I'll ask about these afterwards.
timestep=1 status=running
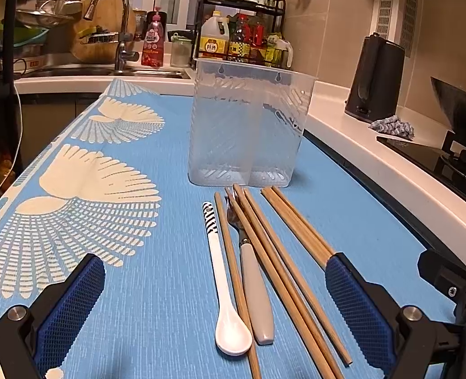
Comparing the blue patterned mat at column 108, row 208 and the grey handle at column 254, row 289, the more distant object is the blue patterned mat.
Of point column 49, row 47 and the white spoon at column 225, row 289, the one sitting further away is point column 49, row 47.
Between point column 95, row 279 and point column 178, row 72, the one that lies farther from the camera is point column 178, row 72.
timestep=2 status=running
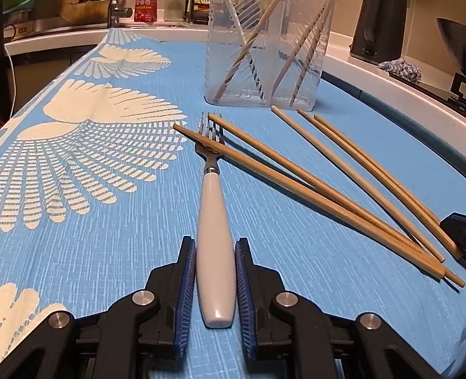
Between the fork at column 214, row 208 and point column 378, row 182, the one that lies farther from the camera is point column 378, row 182.
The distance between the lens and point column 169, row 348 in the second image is 7 cm.
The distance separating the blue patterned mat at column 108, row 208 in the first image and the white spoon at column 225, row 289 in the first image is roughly 15 cm.
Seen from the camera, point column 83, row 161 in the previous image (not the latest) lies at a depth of 33 cm.
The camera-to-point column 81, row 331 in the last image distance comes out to 7 cm.
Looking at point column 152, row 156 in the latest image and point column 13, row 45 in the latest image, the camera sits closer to point column 152, row 156 in the latest image.
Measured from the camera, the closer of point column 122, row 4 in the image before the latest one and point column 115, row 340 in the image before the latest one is point column 115, row 340 in the image before the latest one.
